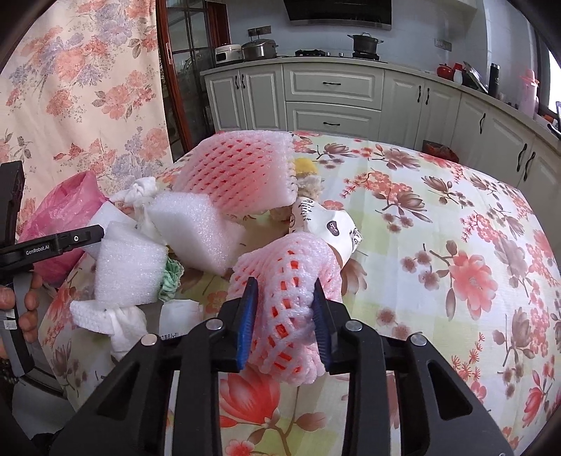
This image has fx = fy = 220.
> depth from camera for point x=234, y=129
Reply in plain English.
Looking through the camera, point x=234, y=129 is about 185.0 centimeters away.
> Range to point x=164, y=218? Reply in plain English.
The camera depth at point x=164, y=218 is 15.3 centimeters.
> how far point x=164, y=218 from point x=267, y=79
Reply in plain English.
From point x=164, y=218 to point x=267, y=79 it is 171.1 centimeters.
> Estimate how far from the lens point x=404, y=201 is. Reply in plain English.
In this image, the depth of point x=404, y=201 is roughly 25.8 centimeters.
> How far does point x=267, y=79 lie from the point of view of this shot? Reply in plain English.
From the lens, point x=267, y=79 is about 138.6 centimeters away.
